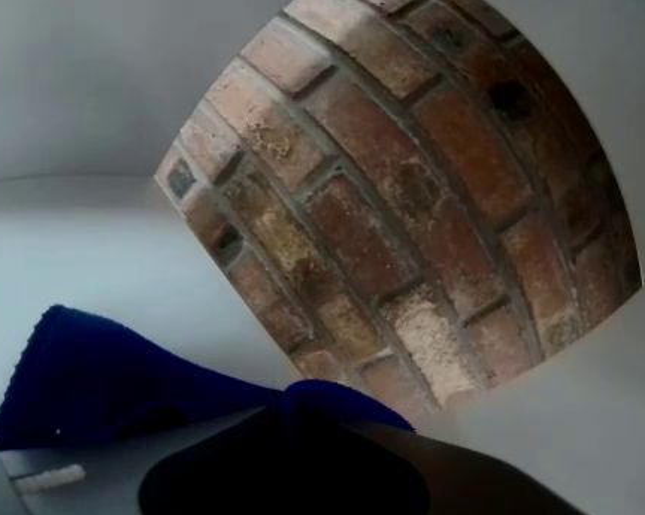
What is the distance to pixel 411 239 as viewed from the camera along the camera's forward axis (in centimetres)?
18.8

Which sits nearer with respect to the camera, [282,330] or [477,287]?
[477,287]

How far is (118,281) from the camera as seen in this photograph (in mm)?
82

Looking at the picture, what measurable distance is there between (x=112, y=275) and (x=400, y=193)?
20.3 centimetres

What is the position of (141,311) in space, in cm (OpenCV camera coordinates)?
(-8.6, 2.3, 8.3)

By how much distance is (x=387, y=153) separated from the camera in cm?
18.2

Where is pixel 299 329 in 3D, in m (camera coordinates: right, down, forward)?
(-0.024, 0.078, 0.233)

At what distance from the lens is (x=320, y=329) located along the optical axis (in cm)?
22.6

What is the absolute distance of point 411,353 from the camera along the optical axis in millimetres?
205

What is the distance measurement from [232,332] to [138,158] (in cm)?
13.6

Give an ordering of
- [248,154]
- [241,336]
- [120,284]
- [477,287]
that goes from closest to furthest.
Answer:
[120,284], [241,336], [477,287], [248,154]

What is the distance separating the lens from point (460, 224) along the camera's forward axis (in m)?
0.175

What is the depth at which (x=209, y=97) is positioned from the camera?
0.211 m

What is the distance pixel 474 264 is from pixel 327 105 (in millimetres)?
182

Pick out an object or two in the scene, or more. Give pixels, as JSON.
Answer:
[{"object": "white shelf board", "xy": [36, 260]}, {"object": "blue cloth", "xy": [97, 372]}]

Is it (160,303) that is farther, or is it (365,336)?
(365,336)

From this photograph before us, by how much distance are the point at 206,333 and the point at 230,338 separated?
0.016 metres

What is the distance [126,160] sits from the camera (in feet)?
0.372
